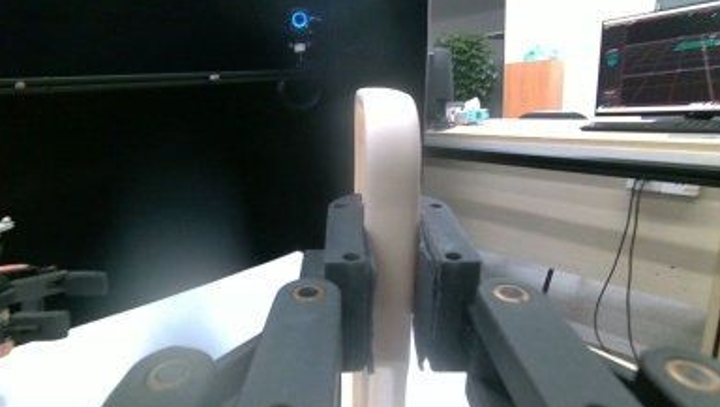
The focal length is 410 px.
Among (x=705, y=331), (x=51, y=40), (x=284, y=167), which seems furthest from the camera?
(x=284, y=167)

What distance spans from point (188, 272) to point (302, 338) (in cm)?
153.7

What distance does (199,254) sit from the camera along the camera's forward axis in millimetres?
1465

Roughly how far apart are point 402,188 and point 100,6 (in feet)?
4.712

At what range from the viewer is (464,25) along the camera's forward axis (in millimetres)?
4568

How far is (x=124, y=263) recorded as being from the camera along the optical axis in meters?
1.304

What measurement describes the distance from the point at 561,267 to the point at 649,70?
2.481ft

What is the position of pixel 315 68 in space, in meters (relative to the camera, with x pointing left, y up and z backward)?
(0.175, 0.535, -1.608)

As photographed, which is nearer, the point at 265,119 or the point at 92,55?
the point at 92,55

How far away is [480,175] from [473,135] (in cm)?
17.7

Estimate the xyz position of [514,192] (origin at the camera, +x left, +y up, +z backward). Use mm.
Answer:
(-579, 42, -1541)

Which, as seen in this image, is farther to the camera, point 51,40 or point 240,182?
point 240,182

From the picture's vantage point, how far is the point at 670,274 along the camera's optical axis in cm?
124.7

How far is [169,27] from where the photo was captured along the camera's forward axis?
128.2 cm

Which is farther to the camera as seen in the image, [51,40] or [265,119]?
[265,119]

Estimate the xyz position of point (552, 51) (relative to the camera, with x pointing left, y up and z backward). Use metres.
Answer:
(-1.877, 1.486, -4.014)

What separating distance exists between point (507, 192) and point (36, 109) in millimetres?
1543

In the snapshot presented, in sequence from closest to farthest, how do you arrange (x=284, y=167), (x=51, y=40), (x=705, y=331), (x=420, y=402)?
1. (x=420, y=402)
2. (x=51, y=40)
3. (x=705, y=331)
4. (x=284, y=167)

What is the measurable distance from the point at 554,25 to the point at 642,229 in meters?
3.385

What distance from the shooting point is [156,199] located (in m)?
1.338

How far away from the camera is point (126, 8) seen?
120.0 cm

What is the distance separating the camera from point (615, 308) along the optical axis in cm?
141.1

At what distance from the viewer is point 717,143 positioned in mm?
1080
